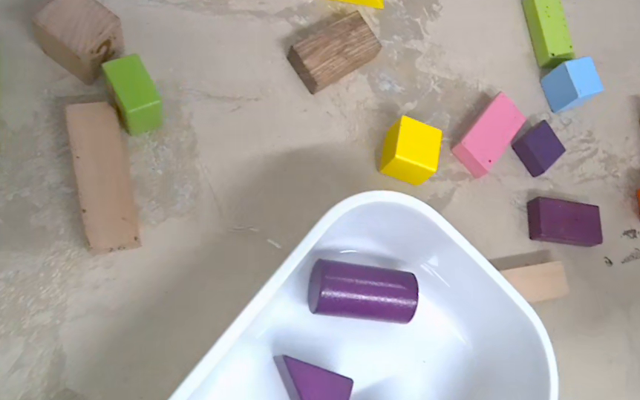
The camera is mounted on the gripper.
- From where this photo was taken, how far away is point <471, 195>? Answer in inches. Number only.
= 13.6
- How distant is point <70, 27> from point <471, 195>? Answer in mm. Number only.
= 255
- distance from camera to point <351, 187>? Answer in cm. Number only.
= 32.4
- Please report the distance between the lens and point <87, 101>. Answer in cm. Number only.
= 29.8
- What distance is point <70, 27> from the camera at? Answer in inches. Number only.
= 10.9
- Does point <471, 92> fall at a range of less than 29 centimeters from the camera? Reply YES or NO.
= NO
